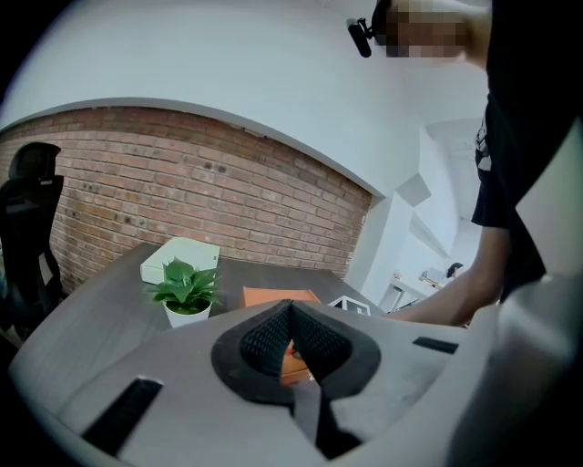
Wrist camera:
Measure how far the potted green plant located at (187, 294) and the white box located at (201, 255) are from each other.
15.2 in
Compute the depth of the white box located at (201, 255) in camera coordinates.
20.7 in
